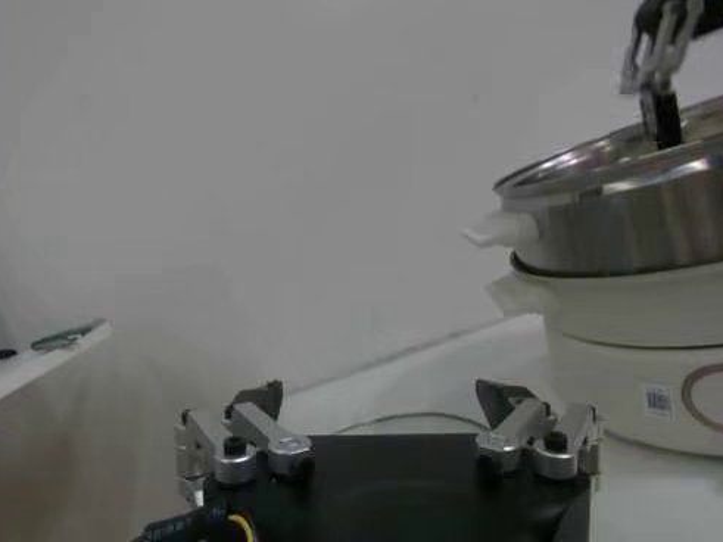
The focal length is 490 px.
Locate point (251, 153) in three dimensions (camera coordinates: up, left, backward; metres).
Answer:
(0.170, 0.161, -0.703)

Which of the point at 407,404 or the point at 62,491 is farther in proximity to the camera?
the point at 62,491

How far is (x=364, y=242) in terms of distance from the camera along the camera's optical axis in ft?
2.365

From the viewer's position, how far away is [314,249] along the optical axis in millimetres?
726

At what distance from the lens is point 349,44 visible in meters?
0.670

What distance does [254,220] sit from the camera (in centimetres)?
72.1

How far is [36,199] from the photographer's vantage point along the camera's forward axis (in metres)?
0.729

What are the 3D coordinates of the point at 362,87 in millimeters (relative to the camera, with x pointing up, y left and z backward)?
(257, -2, -679)

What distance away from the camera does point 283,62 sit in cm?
67.8

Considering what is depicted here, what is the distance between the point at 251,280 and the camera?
738 millimetres

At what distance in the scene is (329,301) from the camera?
2.428 feet

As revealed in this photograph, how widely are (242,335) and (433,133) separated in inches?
16.46

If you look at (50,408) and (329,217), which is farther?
(50,408)

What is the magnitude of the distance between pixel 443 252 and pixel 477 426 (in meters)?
0.297

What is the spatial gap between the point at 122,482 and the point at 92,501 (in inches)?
2.77

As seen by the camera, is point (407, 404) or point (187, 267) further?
point (187, 267)

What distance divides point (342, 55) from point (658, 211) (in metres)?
0.506

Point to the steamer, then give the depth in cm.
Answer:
(675, 192), 28.5 cm
